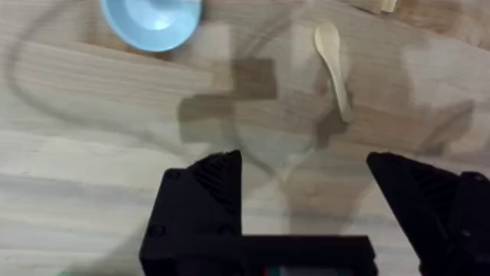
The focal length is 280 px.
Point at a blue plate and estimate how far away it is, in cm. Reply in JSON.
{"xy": [154, 24], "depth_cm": 24.3}
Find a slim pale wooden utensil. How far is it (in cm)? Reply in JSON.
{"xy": [327, 37], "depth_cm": 28.0}
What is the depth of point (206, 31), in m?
0.257
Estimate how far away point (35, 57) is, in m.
0.239
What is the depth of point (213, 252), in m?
0.096
